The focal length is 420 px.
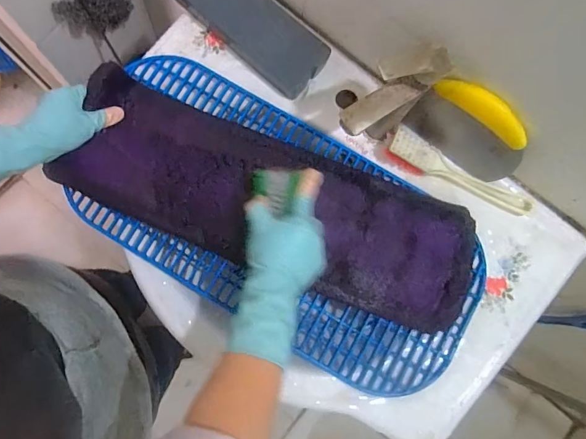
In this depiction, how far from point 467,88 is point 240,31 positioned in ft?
1.011

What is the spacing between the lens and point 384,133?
0.564 meters

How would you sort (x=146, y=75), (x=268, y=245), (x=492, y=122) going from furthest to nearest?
(x=146, y=75) > (x=492, y=122) > (x=268, y=245)

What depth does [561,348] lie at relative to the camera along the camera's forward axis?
1.017 meters

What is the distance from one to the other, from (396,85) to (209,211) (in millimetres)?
259

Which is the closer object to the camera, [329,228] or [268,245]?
[268,245]

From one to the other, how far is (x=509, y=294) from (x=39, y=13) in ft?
2.854

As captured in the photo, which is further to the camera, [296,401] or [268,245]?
[296,401]

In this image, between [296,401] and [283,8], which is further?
[283,8]

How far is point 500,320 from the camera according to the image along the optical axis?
55.3cm

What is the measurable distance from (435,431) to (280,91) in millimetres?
476

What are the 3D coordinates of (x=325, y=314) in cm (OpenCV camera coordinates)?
(3.8, 11.8, 53.2)

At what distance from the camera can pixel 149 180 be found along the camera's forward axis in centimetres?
50.2

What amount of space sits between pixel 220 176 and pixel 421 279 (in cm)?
28.1

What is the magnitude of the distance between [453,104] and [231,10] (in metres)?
0.323

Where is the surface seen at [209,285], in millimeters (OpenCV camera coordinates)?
(-107, 83, 518)

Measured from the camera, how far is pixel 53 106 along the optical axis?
0.441 meters

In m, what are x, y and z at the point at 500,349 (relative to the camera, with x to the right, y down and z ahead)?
(0.252, 0.159, 0.551)

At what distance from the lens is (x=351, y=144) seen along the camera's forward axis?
574 millimetres

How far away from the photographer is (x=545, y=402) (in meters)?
1.444

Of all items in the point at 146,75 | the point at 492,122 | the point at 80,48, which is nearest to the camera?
the point at 492,122

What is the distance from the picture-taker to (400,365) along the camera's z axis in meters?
0.532

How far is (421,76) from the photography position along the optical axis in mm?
431
